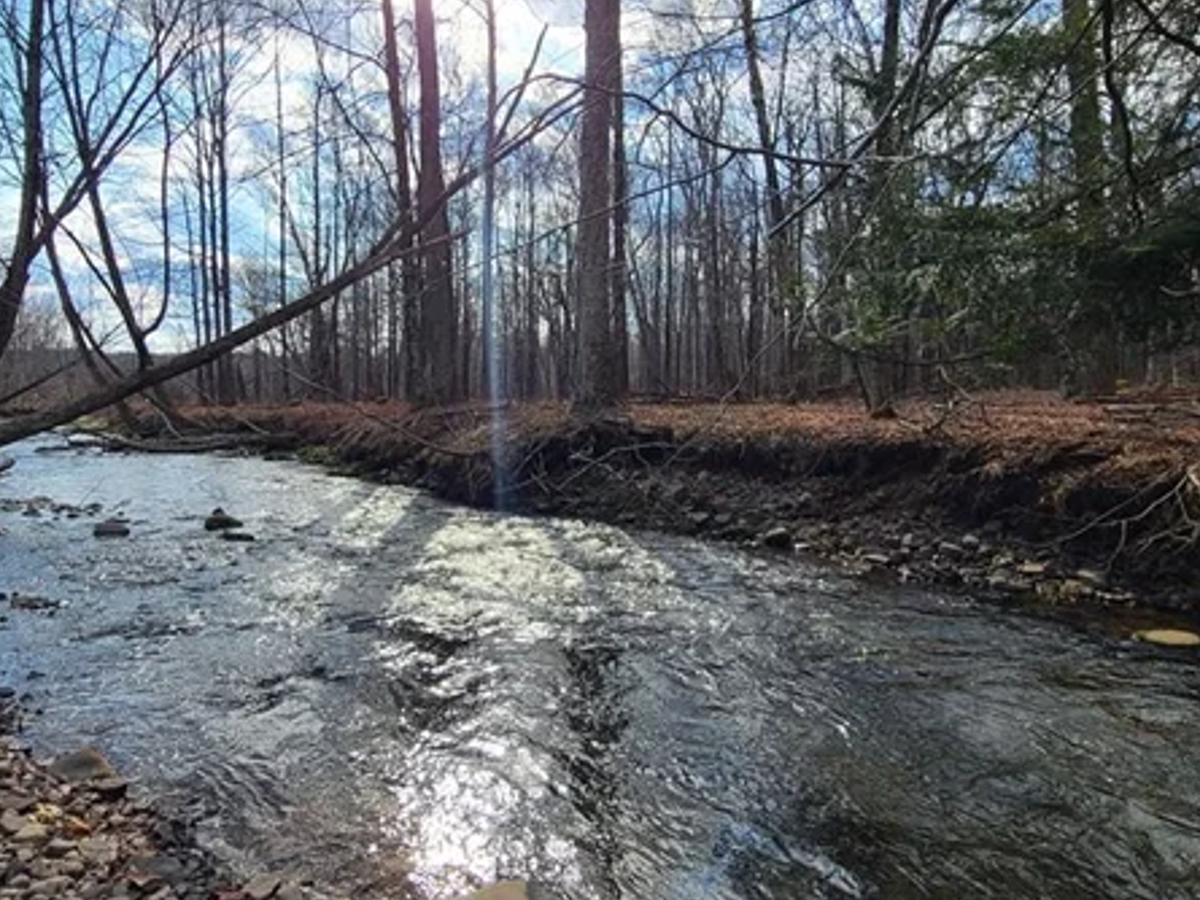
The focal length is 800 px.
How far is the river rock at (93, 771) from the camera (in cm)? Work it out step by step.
Endpoints: (55, 759), (125, 788)
Actual size ≈ 28.0 cm
Size in the image = √((125 − 55)² + (788 − 759)²) = 76 px
Distance = focal length × actual size ÷ size in the image = 800 × 28.0 ÷ 76 = 294.7 cm
